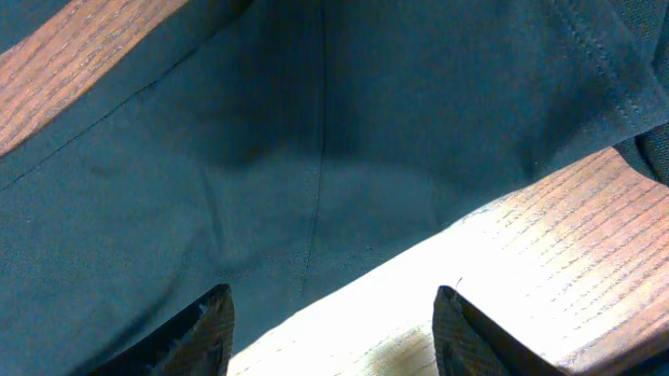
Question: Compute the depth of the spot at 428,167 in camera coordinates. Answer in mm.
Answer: About 149 millimeters.

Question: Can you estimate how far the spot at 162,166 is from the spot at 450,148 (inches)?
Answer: About 4.9 inches.

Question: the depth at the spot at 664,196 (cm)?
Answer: About 14.9 centimeters.

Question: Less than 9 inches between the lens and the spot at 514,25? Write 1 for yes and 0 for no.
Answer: 1

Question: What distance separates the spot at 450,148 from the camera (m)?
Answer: About 0.146 meters.

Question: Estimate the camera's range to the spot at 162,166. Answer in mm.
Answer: About 153 millimeters.

